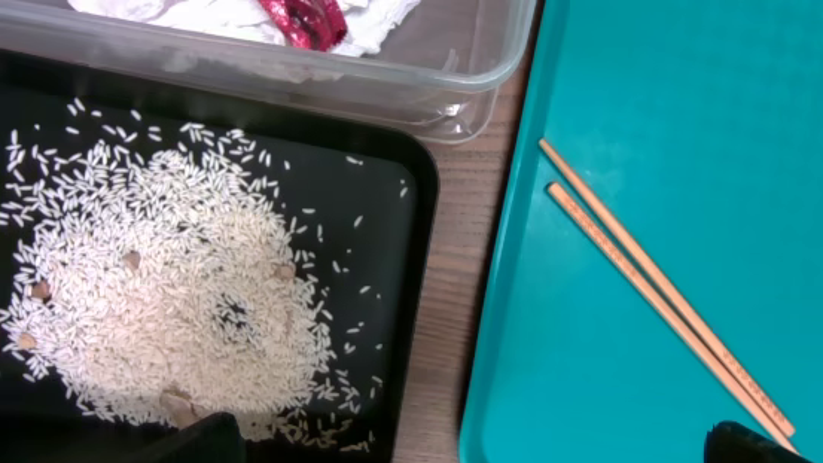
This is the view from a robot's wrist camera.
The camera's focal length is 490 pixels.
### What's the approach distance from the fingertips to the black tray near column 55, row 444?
Roughly 0.113m

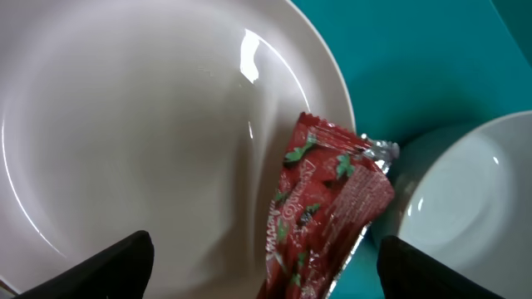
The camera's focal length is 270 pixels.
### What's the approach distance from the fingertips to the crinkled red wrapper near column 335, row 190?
Roughly 0.028m

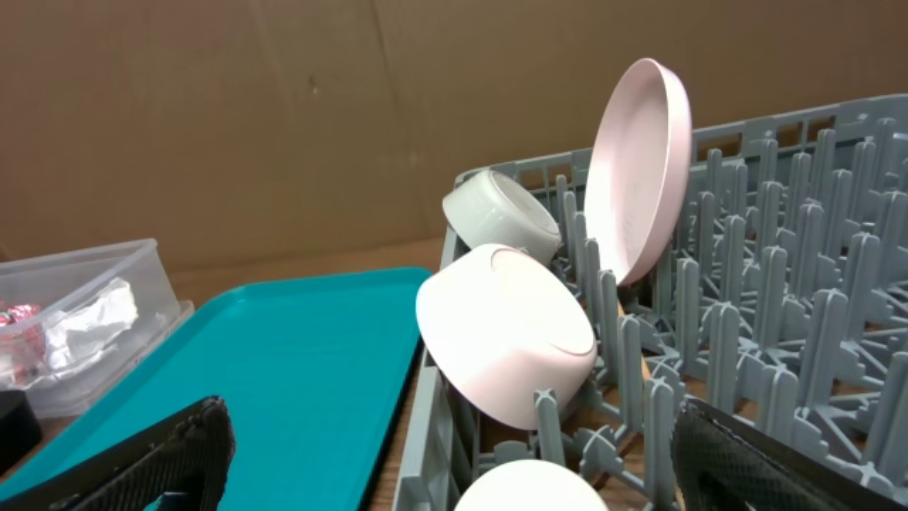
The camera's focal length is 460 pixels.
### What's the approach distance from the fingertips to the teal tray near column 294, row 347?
Roughly 0.314m

